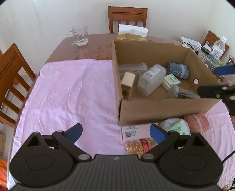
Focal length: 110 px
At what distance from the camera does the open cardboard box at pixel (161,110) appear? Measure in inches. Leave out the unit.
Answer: 7.5
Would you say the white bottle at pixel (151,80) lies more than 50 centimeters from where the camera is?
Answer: nope
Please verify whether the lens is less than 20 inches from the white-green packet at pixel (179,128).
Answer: yep
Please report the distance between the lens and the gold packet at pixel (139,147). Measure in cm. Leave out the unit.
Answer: 18.1
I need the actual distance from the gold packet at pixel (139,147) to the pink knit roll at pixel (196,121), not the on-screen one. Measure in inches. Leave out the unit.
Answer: 6.4
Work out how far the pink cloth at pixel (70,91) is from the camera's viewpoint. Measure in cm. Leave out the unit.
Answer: 30.1
